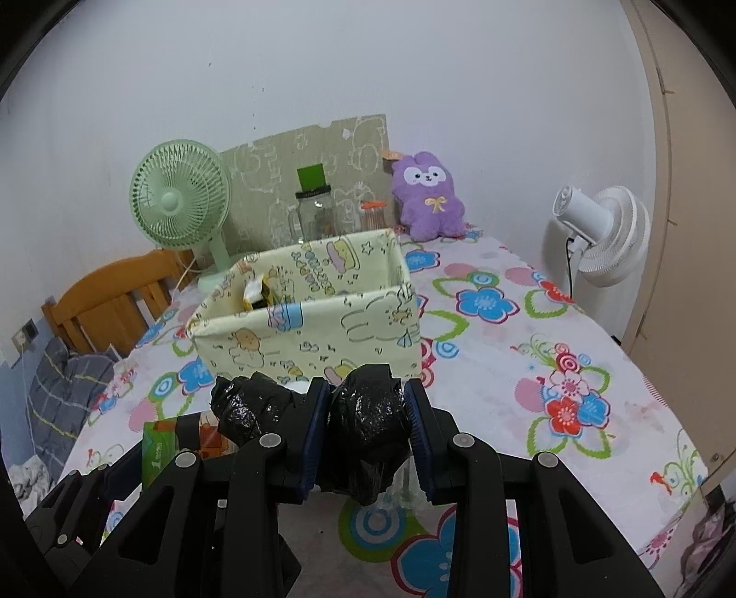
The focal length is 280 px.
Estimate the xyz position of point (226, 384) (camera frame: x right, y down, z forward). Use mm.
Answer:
(-65, 32, 118)

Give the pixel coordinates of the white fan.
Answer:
[603, 235]

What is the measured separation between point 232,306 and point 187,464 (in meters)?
0.249

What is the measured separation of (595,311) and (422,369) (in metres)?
1.116

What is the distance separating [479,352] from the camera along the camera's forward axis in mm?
266

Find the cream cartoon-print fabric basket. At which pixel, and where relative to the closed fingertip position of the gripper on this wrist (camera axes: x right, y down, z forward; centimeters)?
(322, 331), offset (-3.3, -2.4, 8.1)

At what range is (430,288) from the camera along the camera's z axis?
38.6cm

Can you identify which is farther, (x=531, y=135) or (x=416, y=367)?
(x=531, y=135)

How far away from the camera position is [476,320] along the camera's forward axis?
30.9 centimetres

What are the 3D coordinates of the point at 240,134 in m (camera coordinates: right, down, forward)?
(-0.295, -0.427, 0.521)

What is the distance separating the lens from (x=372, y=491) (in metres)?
0.097

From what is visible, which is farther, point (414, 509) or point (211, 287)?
point (211, 287)

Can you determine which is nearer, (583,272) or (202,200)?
(202,200)

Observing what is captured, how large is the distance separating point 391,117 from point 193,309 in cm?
59.4

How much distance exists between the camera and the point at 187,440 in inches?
4.57

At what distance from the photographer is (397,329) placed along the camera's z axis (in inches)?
8.33

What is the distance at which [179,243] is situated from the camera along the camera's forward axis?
0.445 m

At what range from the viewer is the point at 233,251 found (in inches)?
26.56

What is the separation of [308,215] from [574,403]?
1.665 ft

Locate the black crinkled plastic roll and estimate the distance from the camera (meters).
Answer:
(368,423), 0.094 meters

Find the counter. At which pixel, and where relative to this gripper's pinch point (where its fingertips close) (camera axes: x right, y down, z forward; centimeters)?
[506,350], offset (14.1, -0.1, 13.1)

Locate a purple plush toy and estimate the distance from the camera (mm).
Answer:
[428, 198], 522 mm
